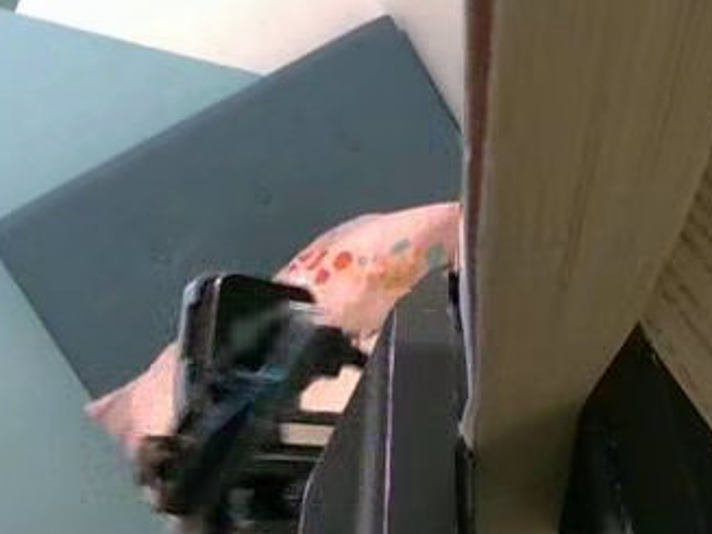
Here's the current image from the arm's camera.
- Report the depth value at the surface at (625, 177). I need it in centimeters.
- The surface at (625, 177) sits about 6.1 centimeters away.
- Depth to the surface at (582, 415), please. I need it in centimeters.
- I'd estimate 7.5 centimeters.
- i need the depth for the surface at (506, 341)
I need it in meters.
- 0.067 meters, roughly.
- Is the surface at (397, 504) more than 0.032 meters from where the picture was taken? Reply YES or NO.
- YES.
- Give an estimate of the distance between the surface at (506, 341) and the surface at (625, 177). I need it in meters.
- It's about 0.015 meters.
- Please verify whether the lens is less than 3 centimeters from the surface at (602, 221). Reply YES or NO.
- NO.
